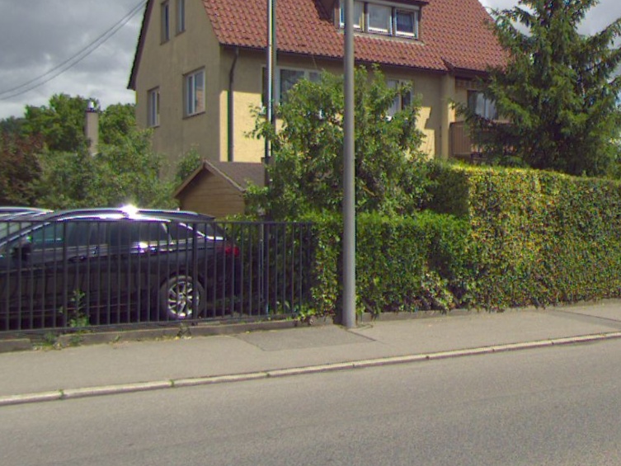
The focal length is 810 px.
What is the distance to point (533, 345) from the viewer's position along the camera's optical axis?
32.0ft

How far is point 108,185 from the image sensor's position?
21372 mm

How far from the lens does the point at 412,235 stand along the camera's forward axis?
1195 centimetres

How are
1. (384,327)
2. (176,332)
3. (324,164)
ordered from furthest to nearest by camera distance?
1. (324,164)
2. (384,327)
3. (176,332)

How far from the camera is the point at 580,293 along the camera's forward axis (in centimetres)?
1377

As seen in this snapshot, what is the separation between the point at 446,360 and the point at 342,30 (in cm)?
460

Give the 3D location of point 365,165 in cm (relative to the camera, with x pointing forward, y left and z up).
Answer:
(1128, -78, 91)

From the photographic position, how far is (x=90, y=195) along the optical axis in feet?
75.5

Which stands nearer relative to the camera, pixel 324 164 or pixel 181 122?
pixel 324 164

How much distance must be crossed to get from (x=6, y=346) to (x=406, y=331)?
4.65m

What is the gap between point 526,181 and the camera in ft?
42.2

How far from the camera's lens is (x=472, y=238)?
12.5m

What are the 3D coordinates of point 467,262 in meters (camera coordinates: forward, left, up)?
(12.54, -2.47, -0.44)

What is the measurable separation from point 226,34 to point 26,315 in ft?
45.4

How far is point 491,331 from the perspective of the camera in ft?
34.7

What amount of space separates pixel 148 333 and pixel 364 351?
8.87ft

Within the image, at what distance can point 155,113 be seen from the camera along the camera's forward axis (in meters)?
29.7

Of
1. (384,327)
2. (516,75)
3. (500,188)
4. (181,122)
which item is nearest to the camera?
(384,327)

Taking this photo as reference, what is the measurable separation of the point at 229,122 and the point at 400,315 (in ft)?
45.7

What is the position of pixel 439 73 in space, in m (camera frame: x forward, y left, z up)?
(27.67, -4.50, 5.30)

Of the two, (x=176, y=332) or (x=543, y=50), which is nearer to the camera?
(x=176, y=332)

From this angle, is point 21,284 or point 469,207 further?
point 469,207

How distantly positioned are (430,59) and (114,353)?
20.3m
